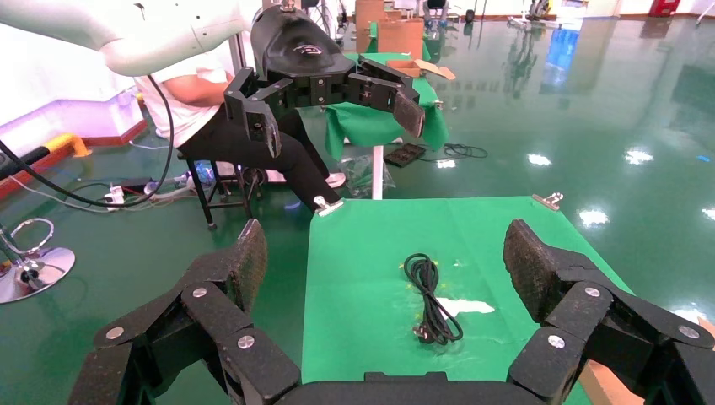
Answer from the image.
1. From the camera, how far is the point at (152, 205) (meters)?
2.206 meters.
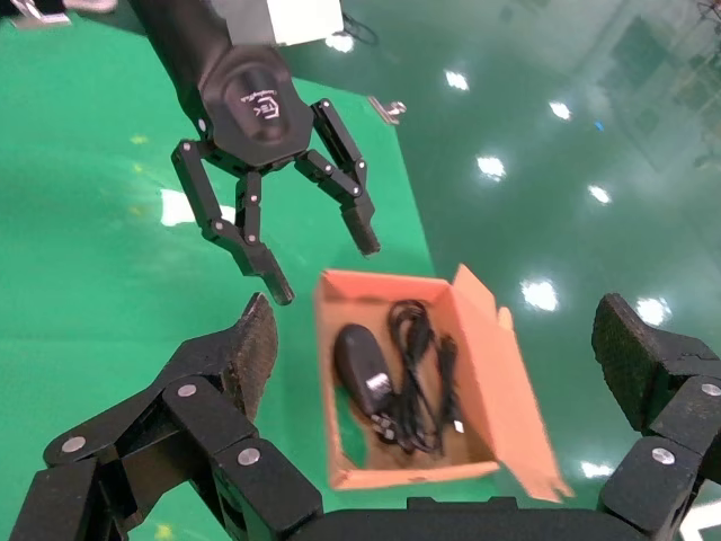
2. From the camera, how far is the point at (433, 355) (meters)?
0.653 meters.
